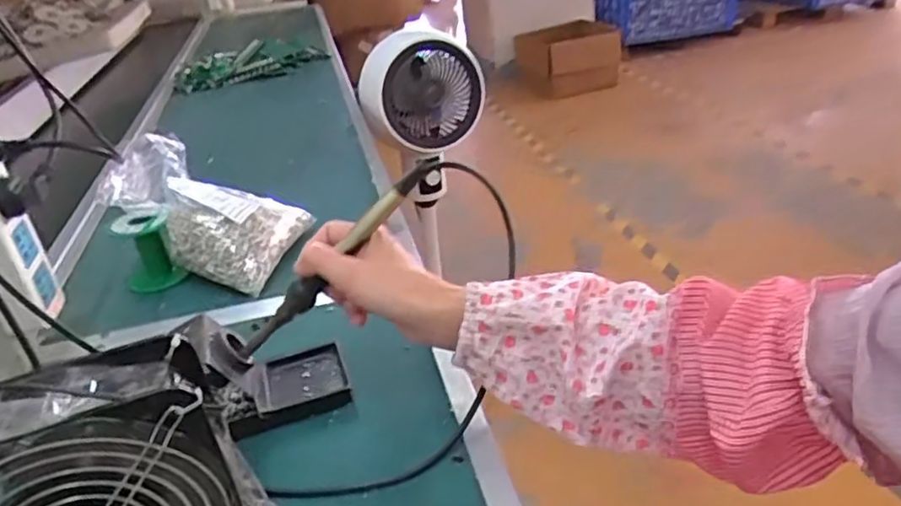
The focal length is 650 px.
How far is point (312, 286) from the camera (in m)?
0.447
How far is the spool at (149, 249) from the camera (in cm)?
68.4
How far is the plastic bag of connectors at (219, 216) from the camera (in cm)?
70.1
